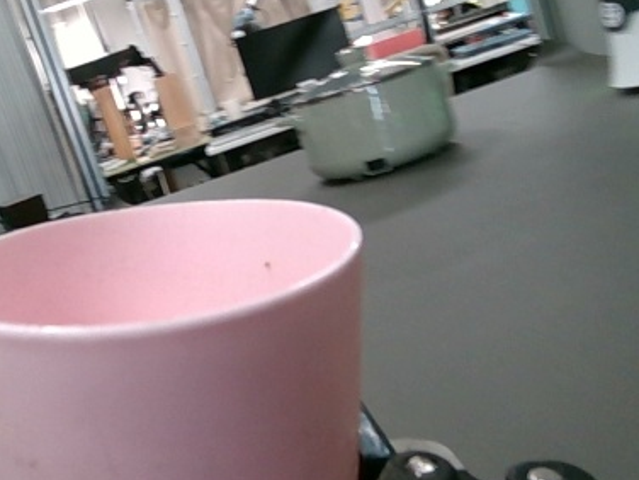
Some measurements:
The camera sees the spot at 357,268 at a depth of 0.099 m.
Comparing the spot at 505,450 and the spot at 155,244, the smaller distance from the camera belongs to the spot at 155,244.
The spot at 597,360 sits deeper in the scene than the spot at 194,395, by 0.297 m.
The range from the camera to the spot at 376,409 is 0.396 m.
